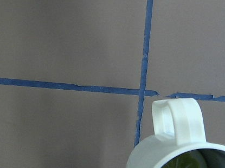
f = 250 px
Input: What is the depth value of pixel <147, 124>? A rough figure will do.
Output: about 420 millimetres
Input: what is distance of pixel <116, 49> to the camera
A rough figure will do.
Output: about 405 millimetres
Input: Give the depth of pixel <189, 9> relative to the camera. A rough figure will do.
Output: about 410 millimetres
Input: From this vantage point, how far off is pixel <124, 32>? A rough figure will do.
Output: about 403 millimetres
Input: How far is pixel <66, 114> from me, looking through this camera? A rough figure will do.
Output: about 407 millimetres
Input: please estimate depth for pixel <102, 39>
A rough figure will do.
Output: about 401 millimetres
